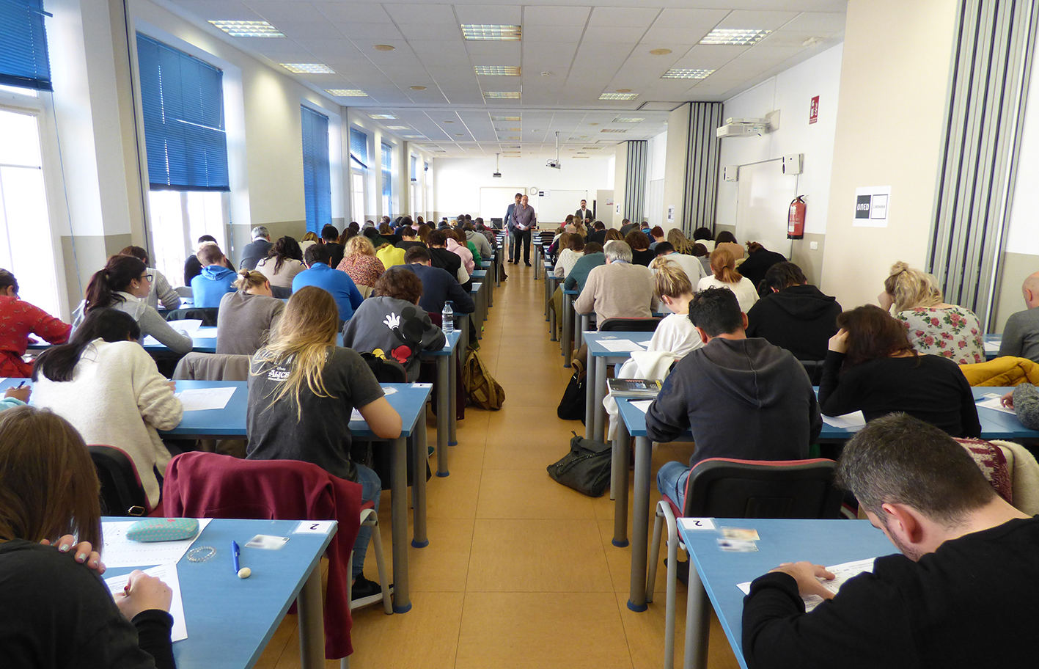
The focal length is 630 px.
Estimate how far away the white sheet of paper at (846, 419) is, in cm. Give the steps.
Edge pixels: (823, 422), (864, 418)
Physical size ~ 16.0 cm
Apparent size = sqrt((864 - 823)**2 + (422 - 418)**2) = 41 px
Distance from the camera = focal length * physical size / apparent size = 630 * 16.0 / 41 = 245.9 cm
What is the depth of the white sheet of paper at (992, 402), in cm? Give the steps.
Edge pixels: (975, 403), (1014, 412)
Physical size ~ 17.0 cm
Apparent size = sqrt((1014 - 975)**2 + (412 - 403)**2) = 40 px
Distance from the camera = focal length * physical size / apparent size = 630 * 17.0 / 40 = 267.8 cm
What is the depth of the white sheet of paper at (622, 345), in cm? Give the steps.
Edge pixels: (595, 341), (644, 349)
Physical size ~ 27.8 cm
Apparent size = sqrt((644 - 595)**2 + (349 - 341)**2) = 50 px
Distance from the camera = focal length * physical size / apparent size = 630 * 27.8 / 50 = 350.3 cm
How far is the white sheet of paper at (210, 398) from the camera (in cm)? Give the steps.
Edge pixels: (177, 395), (234, 392)
Physical size ~ 23.6 cm
Apparent size = sqrt((234 - 177)**2 + (395 - 392)**2) = 57 px
Distance from the camera = focal length * physical size / apparent size = 630 * 23.6 / 57 = 260.8 cm
